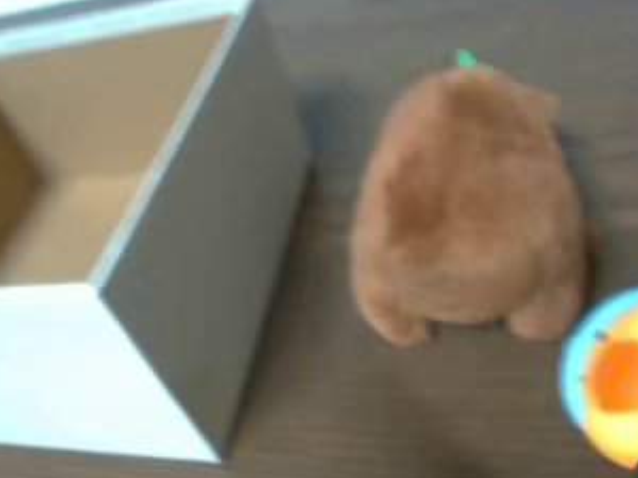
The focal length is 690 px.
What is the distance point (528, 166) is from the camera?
0.776ft

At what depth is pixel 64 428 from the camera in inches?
10.34

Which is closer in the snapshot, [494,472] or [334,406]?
[494,472]

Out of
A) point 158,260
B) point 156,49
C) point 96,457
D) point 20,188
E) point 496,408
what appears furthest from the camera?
point 20,188

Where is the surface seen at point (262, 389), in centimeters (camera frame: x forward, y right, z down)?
(27.9, -2.3, 6.2)

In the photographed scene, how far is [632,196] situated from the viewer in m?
0.30

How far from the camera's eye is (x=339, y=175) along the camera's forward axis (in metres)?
0.36

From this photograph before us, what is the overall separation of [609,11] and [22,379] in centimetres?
36.3

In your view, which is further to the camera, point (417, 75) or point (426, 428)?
point (417, 75)

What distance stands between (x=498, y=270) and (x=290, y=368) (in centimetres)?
9.6

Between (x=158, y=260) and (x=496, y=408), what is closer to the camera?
(x=158, y=260)

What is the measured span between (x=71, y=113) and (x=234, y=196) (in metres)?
0.16

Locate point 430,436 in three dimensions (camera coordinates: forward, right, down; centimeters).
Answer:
(24.6, 3.9, 7.1)

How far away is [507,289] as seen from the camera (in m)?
0.24

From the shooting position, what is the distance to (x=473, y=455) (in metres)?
0.24

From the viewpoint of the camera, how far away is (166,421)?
0.796ft

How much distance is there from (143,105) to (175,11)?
6.3cm

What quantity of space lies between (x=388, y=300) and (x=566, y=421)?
7.4 centimetres

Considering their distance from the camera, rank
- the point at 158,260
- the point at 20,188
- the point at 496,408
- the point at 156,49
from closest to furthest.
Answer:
the point at 158,260, the point at 496,408, the point at 156,49, the point at 20,188

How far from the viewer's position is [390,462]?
24.3 centimetres

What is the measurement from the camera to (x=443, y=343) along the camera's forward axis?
273 mm

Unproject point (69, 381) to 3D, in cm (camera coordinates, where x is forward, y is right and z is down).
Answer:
(22.9, -8.5, 4.9)

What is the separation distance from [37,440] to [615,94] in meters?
0.32
